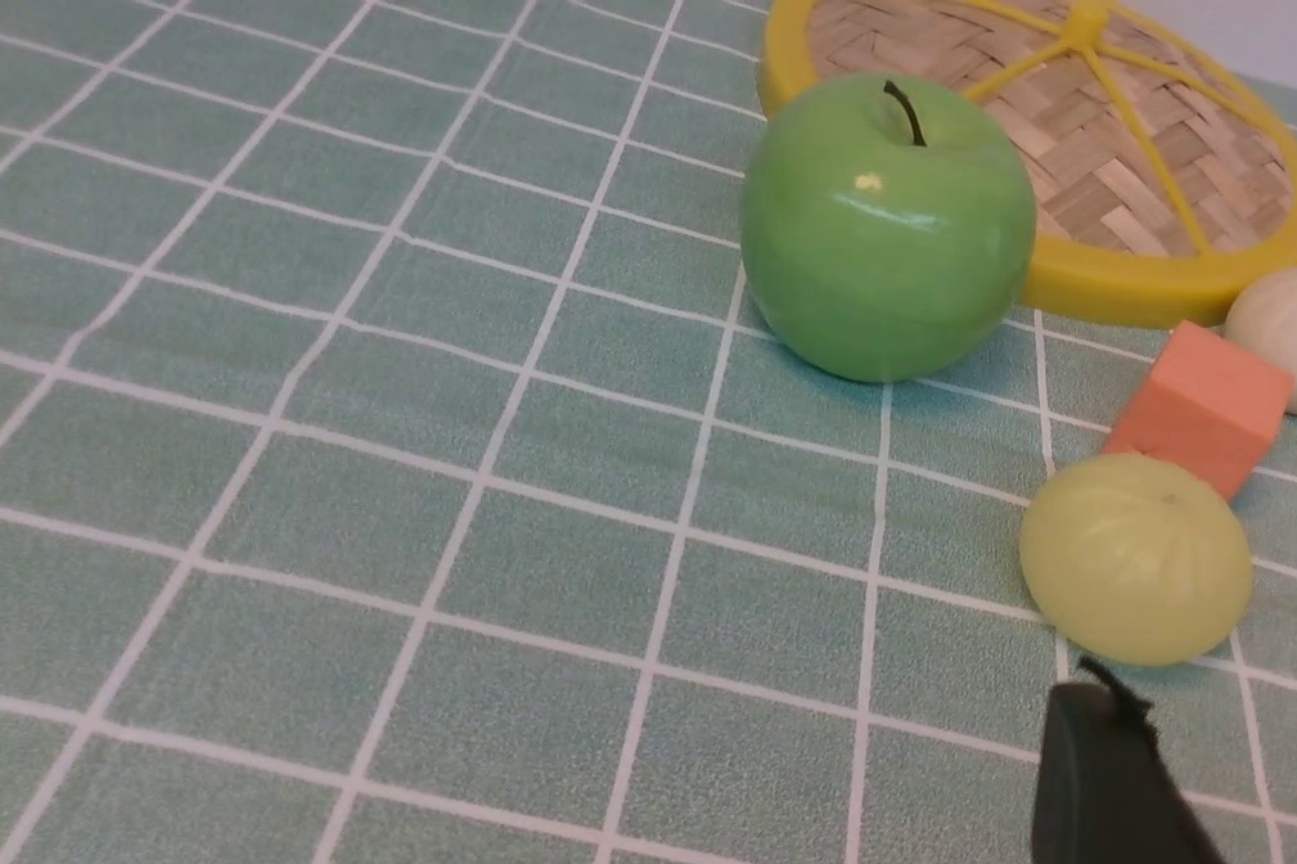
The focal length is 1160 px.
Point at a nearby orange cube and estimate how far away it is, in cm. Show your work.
Position in the image: (1202, 405)
Edge pixels: (1142, 384), (1267, 449)
Apparent size = sqrt((1267 - 1142)^2 + (449 - 384)^2) = 141 px
Real size: about 3.6 cm
Distance from the camera = focal length * real size / apparent size = 1160 * 3.6 / 141 = 29.6 cm
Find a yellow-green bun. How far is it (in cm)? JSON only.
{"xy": [1133, 559], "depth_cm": 26.1}
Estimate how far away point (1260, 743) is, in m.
0.278
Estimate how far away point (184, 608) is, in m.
0.232
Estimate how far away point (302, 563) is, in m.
0.245
